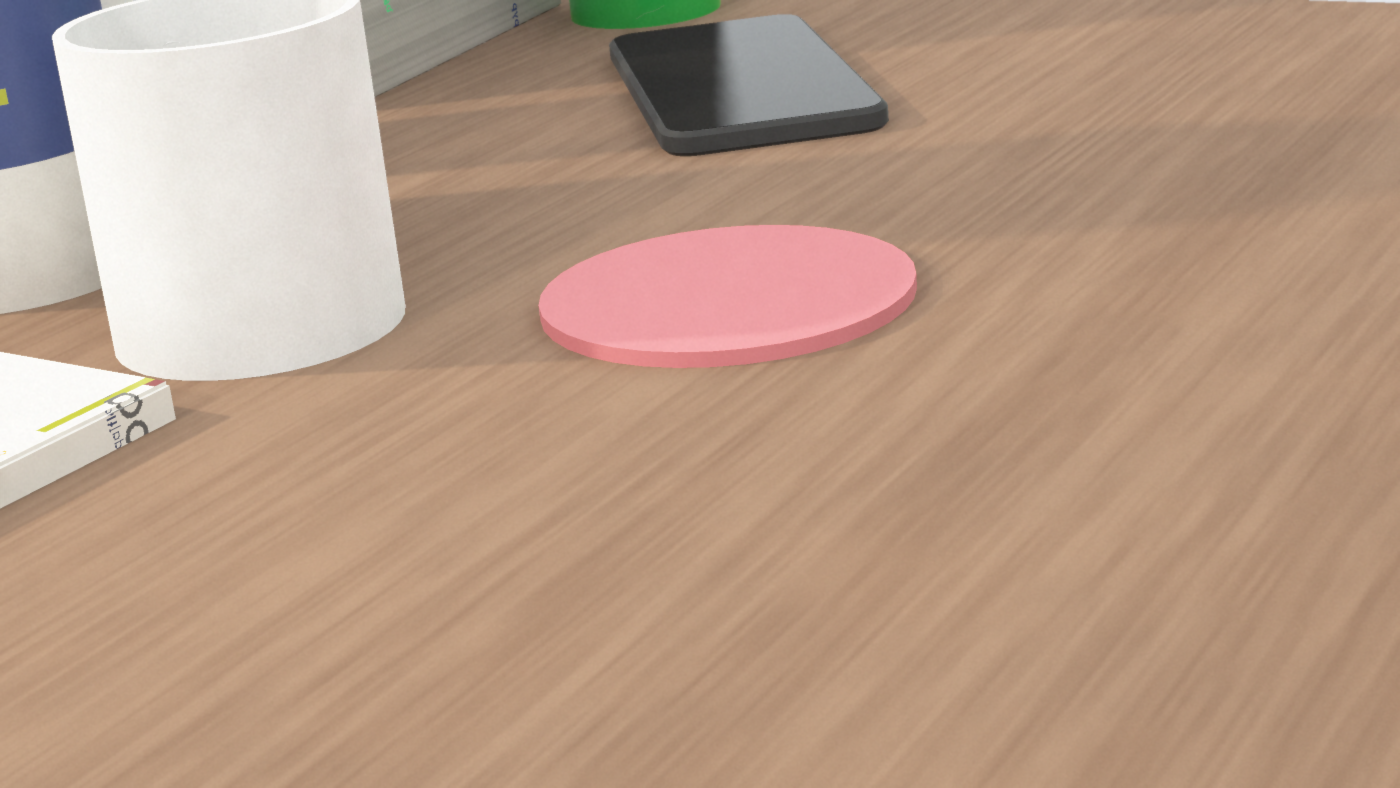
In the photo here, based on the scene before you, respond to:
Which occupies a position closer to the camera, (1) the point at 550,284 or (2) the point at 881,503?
(2) the point at 881,503

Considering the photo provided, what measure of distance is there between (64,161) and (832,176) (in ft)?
0.72

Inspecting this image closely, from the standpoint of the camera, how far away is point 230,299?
558mm

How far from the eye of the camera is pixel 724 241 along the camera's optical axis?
24.36 inches

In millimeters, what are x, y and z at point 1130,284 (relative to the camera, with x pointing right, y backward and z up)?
(107, -569, 27)

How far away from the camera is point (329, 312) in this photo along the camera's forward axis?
56.8 cm

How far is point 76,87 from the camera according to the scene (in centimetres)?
55.1

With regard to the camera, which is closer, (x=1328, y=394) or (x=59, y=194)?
(x=1328, y=394)

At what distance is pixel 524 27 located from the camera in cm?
91.5

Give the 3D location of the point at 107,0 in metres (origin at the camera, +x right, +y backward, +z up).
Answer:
(-0.186, -0.719, 0.124)

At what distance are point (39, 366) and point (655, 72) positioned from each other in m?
0.29

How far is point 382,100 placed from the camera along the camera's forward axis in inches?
32.39

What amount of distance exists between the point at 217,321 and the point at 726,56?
0.29 metres

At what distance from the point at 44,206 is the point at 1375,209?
1.179 ft

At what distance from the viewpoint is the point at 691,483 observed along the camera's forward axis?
480mm

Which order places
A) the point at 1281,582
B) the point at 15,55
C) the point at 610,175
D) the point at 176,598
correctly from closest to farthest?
the point at 1281,582
the point at 176,598
the point at 15,55
the point at 610,175

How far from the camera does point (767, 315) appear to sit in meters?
0.56
